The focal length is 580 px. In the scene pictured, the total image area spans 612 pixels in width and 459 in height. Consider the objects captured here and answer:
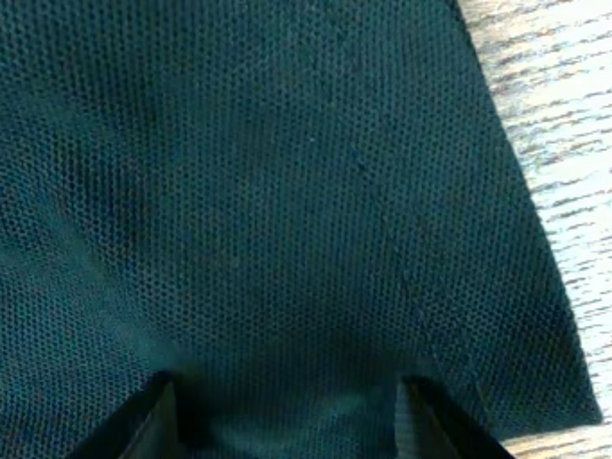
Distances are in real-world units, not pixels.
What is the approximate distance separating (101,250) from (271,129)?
0.03 meters

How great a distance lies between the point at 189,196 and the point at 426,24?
0.04 meters

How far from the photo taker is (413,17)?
81mm

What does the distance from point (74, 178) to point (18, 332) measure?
0.03 m

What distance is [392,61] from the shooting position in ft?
0.27

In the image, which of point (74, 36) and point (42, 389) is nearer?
point (74, 36)

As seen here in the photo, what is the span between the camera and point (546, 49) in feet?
0.28

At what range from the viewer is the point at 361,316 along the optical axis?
0.10 metres

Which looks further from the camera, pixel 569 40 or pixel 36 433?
pixel 36 433

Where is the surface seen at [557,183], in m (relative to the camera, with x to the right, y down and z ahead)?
(0.039, -0.007, 0.091)

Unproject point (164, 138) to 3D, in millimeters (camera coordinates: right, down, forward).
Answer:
(-21, -14, 87)

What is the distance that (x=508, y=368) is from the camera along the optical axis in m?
0.10

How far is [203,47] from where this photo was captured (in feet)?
0.27

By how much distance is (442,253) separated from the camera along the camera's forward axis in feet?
0.30

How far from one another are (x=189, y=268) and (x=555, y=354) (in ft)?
0.20

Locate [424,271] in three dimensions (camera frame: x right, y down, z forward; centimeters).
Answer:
(1.9, 0.7, 9.3)

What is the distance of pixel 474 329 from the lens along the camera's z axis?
0.318 feet

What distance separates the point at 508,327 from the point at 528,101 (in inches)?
1.46

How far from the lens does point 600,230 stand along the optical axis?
9.3 cm

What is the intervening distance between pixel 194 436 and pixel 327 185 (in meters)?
0.05
